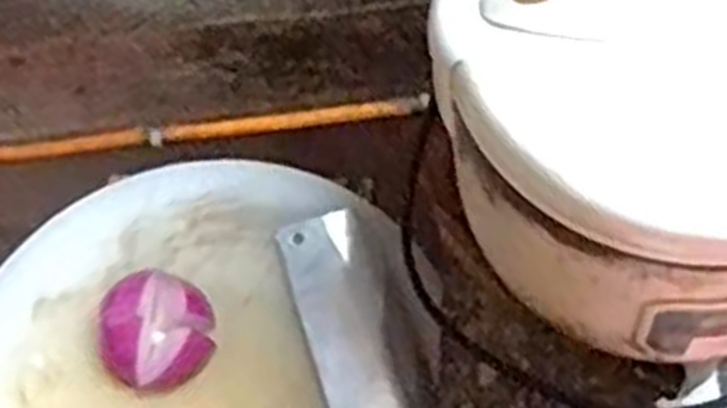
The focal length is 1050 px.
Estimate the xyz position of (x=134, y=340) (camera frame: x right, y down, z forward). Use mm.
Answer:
(-155, 91, 734)

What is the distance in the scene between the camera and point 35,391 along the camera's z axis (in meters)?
0.740

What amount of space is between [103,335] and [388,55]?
1.028 feet

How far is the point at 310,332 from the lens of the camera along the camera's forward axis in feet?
2.475

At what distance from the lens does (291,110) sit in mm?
923

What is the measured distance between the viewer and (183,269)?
2.558 feet

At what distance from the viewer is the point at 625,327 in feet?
1.826

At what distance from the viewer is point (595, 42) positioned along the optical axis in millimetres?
468

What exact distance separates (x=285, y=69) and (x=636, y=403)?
40.6 centimetres

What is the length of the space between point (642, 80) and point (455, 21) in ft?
0.307

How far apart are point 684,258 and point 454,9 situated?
0.160 metres

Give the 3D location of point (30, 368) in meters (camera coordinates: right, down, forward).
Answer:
(-0.227, 0.111, 0.746)

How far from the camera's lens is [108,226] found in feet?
2.611

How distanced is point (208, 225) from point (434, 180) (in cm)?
18.6

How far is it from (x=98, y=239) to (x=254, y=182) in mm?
120

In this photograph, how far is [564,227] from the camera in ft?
1.618

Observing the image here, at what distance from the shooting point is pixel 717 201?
45.5 cm

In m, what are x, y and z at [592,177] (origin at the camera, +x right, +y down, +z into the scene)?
(0.104, -0.012, 0.469)
